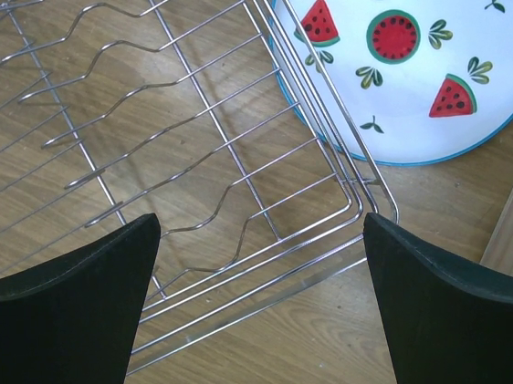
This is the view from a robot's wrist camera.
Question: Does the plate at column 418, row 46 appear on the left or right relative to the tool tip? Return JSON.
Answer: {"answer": "right"}

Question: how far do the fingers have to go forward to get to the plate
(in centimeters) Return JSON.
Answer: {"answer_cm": 17.6}

